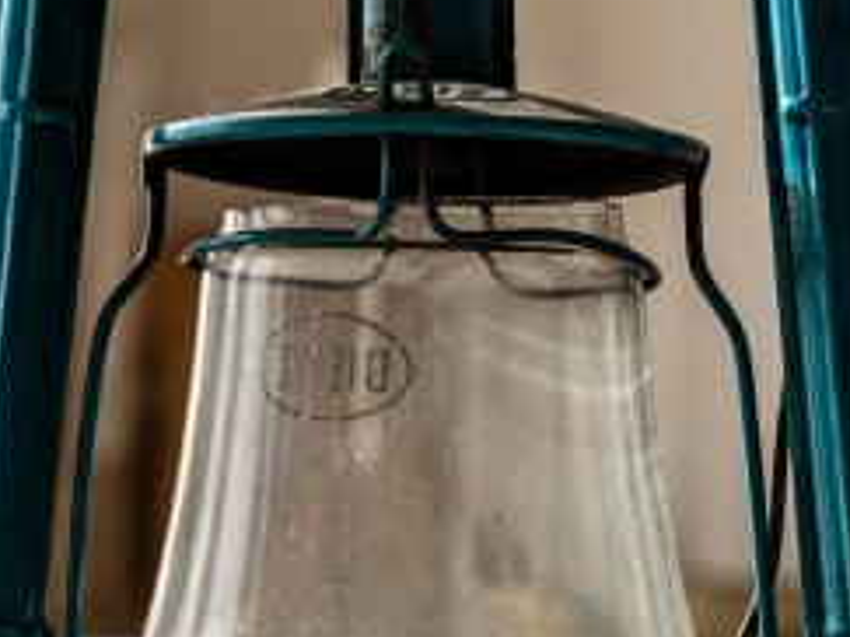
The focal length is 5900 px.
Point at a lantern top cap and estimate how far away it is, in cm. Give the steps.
Pixel: (428, 145)
Edge pixels: (148, 138), (701, 152)
Size in pixels = √((701 − 148)² + (152 − 138)²) = 553 px
True size ≈ 10.1 cm
Depth = focal length × true size ÷ size in pixels = 5900 × 10.1 ÷ 553 = 107.8 cm
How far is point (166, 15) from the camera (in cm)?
235.2
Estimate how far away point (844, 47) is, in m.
1.090
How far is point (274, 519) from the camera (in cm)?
109.1
